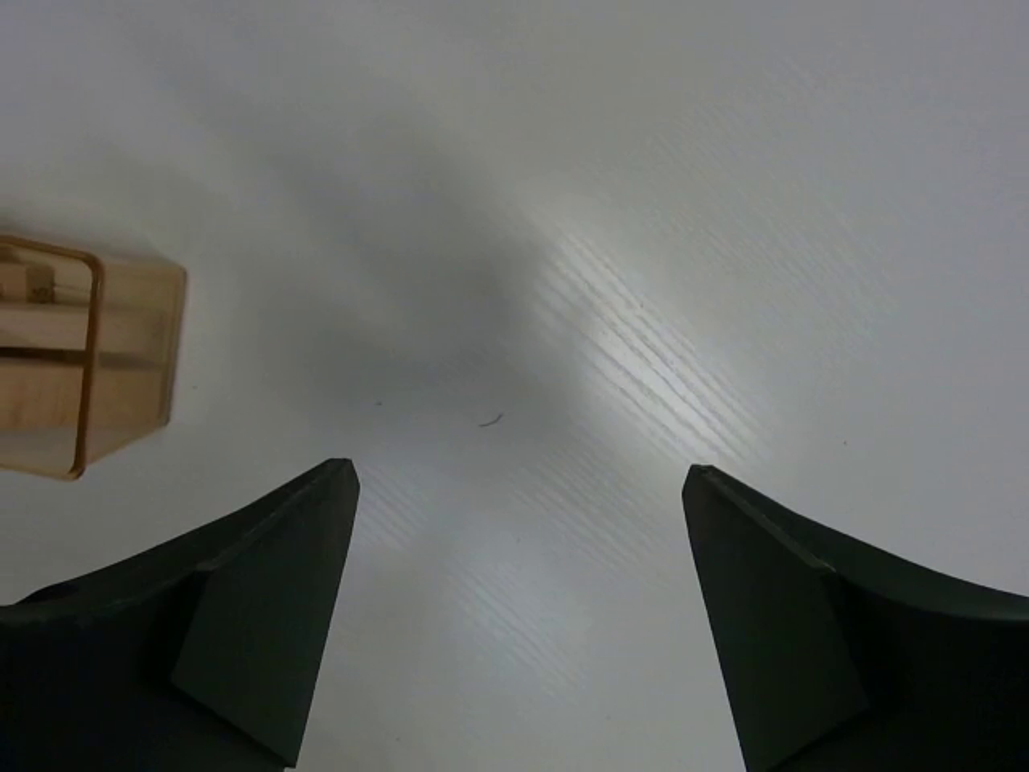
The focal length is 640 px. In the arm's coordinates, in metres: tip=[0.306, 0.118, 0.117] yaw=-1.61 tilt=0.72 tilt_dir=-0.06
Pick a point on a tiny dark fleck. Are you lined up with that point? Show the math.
Tiny dark fleck: pixel (494, 422)
Where the gripper would land if it went straight down: (511, 400)
Gap right in the picture ≈ -0.008 m
Gap up in the picture ≈ -0.009 m
Picture right, in the arm's axes = (cos(yaw), sin(yaw)) = (cos(-1.61), sin(-1.61)) = (-0.039, -0.999)
Picture up, in the arm's axes = (-sin(yaw), cos(yaw)) = (0.999, -0.039)
Move = gap right * picture right + gap up * picture up = -0.008 * (-0.039, -0.999) + (-0.009) * (0.999, -0.039) = (-0.009, 0.008) m
New position = tip + move = (0.306, 0.118) + (-0.009, 0.008) = (0.297, 0.126) m
Length of the move = sqrt((-0.009)^2 + 0.008^2) = 0.012 m
Lined up (within 0.02 m)? 0.012 < 0.02, so yes
